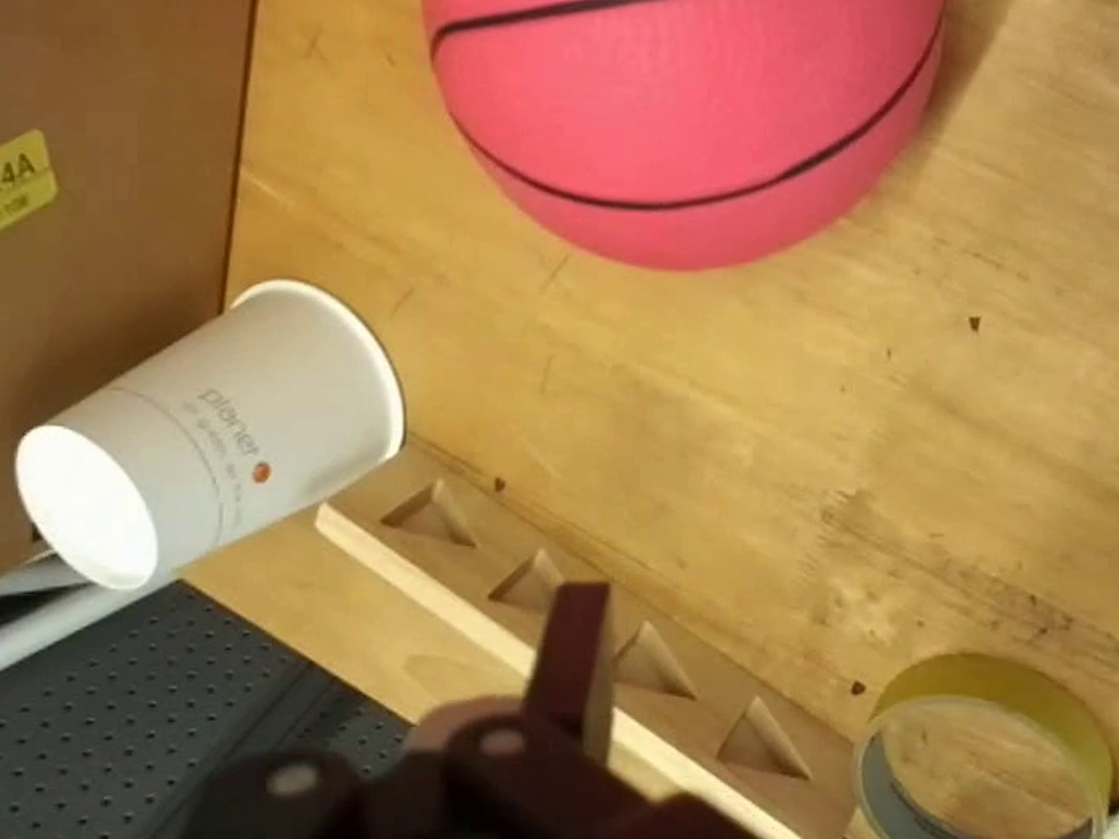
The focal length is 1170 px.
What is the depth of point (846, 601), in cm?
40.0
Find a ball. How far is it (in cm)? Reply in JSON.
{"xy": [682, 28], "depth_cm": 23.1}
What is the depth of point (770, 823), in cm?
38.6
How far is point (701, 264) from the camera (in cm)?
28.7
